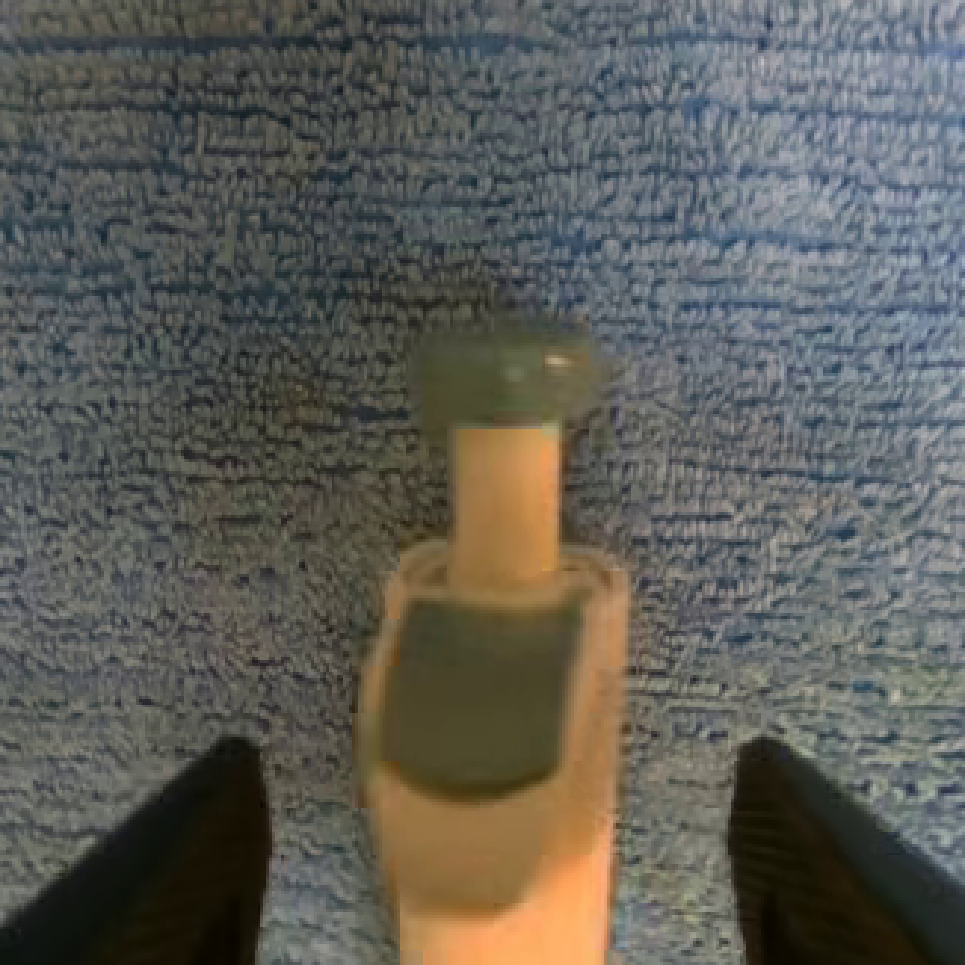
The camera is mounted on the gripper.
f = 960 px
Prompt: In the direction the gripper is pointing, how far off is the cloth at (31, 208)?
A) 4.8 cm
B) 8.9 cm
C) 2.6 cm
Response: A)

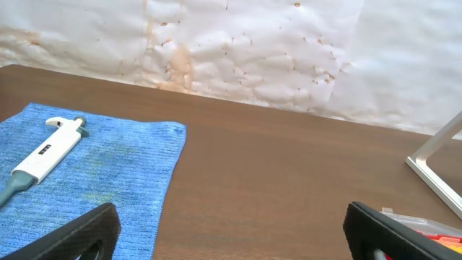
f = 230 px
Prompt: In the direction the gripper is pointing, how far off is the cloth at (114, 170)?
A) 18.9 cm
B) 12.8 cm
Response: A)

